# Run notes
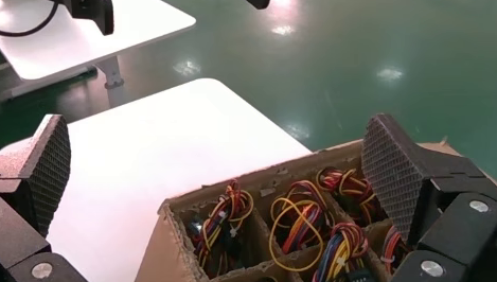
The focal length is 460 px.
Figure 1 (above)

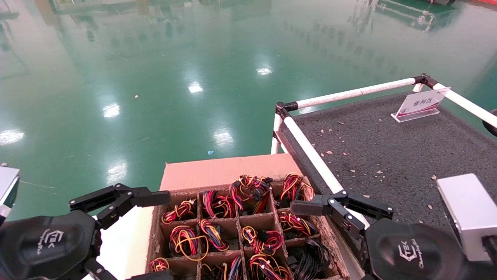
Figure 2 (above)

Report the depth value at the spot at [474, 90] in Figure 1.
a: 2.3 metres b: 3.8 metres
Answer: a
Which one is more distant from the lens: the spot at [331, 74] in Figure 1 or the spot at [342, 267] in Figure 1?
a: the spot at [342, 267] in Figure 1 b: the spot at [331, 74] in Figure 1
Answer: b
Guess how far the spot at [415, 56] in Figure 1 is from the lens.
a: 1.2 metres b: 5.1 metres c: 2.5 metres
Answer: c
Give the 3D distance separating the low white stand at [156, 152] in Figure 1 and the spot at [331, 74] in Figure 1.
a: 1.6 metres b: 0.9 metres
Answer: a
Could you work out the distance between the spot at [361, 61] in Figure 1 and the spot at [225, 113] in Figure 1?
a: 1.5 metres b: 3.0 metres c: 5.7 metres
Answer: a
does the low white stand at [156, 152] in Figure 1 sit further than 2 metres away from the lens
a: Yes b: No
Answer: b
